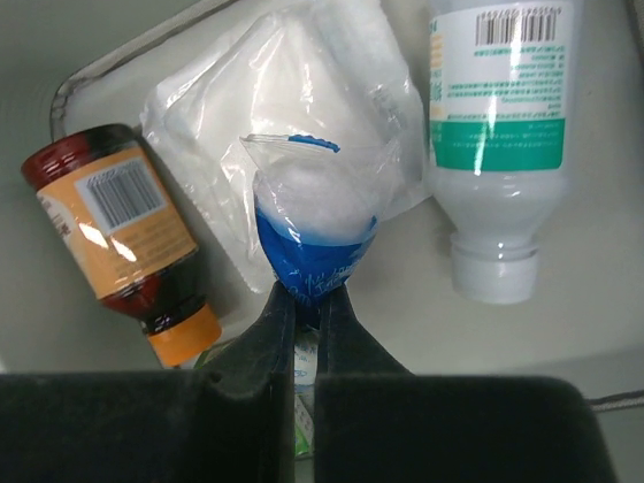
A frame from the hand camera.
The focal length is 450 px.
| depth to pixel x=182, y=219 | 21.5 centimeters. |
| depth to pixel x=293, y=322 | 10.9 centimeters. |
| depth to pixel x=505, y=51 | 11.9 centimeters. |
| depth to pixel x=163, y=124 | 18.9 centimeters. |
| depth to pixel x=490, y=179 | 13.1 centimeters. |
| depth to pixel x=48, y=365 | 18.0 centimeters. |
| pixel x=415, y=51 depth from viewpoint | 17.2 centimeters. |
